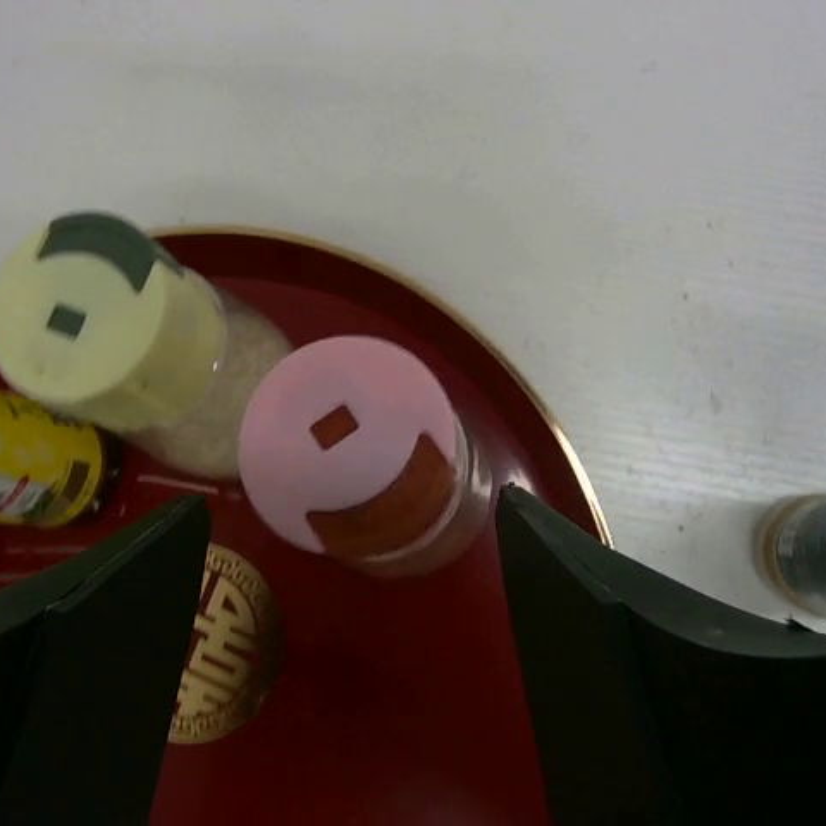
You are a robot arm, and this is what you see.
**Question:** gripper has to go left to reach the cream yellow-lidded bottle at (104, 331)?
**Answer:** yes

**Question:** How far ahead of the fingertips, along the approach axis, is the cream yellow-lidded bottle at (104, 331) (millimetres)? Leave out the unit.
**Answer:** 33

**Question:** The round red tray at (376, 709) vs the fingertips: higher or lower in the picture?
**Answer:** lower

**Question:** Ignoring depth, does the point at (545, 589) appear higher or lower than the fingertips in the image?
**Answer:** lower

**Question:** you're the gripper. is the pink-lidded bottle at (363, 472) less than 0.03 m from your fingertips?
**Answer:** yes

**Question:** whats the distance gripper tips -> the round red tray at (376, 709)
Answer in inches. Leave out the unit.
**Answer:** 4.6

